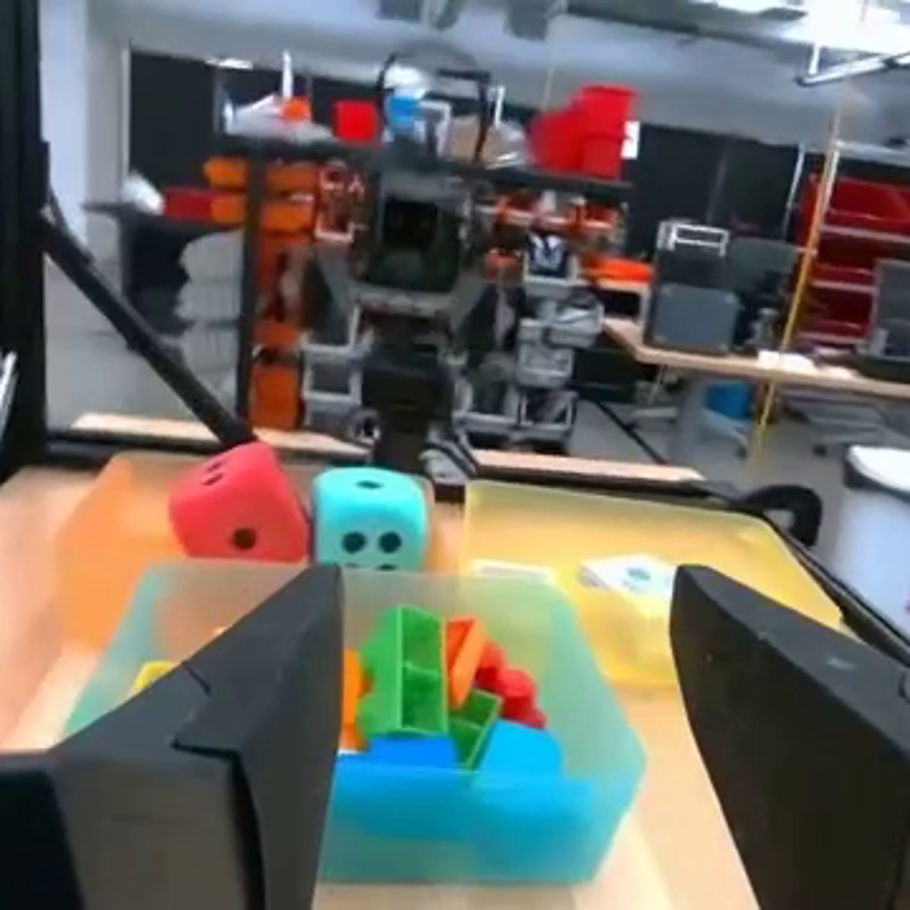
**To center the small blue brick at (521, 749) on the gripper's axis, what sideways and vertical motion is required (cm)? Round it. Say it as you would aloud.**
Right by three centimetres, down by twenty-two centimetres

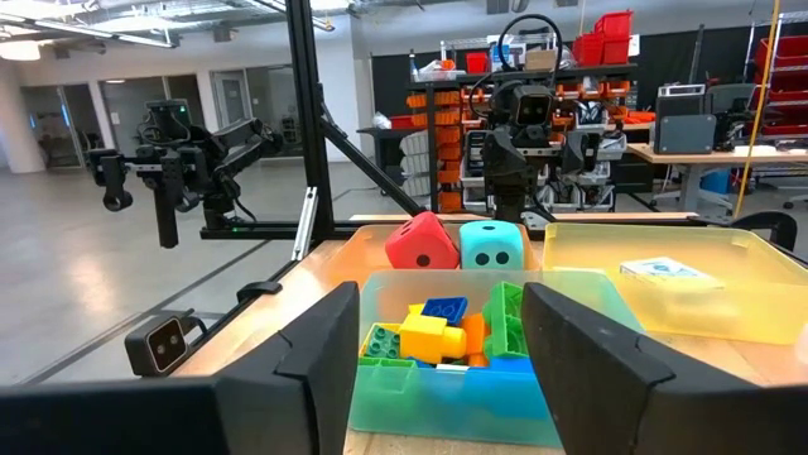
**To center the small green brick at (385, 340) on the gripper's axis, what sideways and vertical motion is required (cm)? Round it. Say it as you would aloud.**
Left by three centimetres, down by seventeen centimetres

